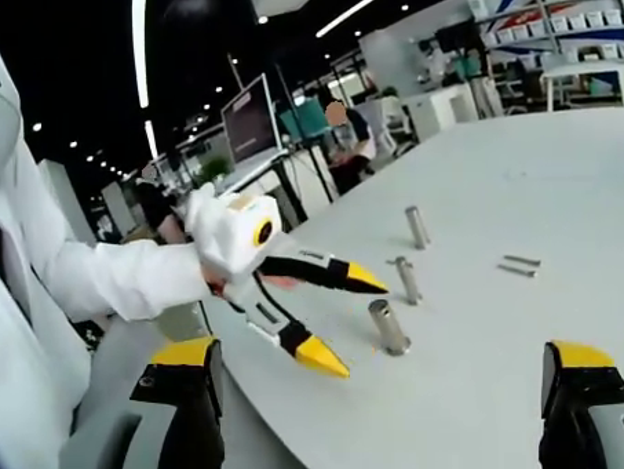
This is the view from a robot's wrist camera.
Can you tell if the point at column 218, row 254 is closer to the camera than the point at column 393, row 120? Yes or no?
yes
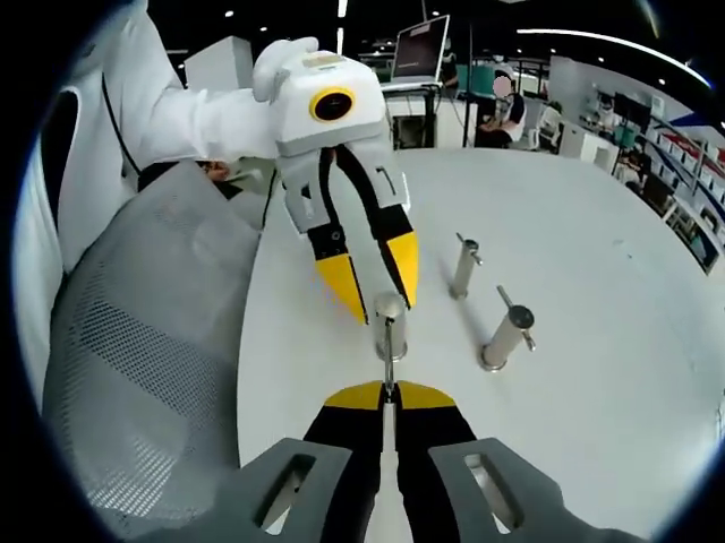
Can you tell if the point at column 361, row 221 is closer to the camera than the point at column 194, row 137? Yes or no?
no
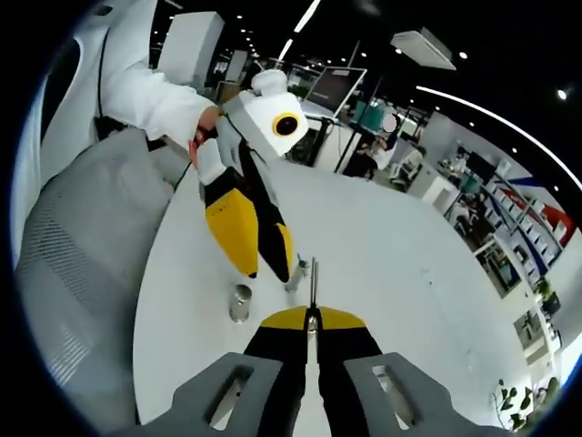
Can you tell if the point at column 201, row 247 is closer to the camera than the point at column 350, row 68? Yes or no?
yes
